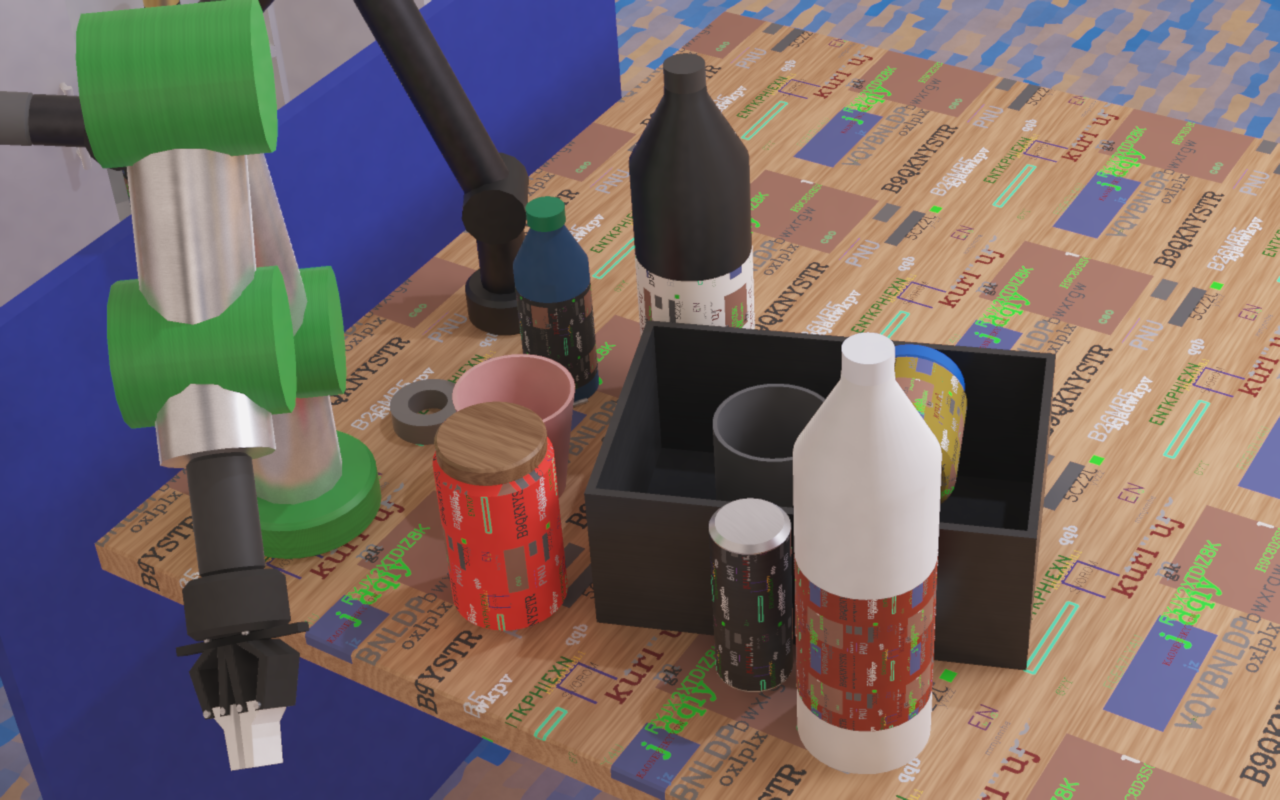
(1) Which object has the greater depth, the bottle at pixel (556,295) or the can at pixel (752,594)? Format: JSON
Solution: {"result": "bottle"}
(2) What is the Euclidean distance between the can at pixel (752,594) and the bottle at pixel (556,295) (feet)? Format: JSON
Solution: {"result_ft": 1.2}
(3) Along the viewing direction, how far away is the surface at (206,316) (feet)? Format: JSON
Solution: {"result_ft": 4.2}
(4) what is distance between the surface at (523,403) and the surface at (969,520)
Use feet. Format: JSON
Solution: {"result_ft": 1.1}
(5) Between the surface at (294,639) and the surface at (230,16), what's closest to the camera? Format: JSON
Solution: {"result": "surface at (230,16)"}
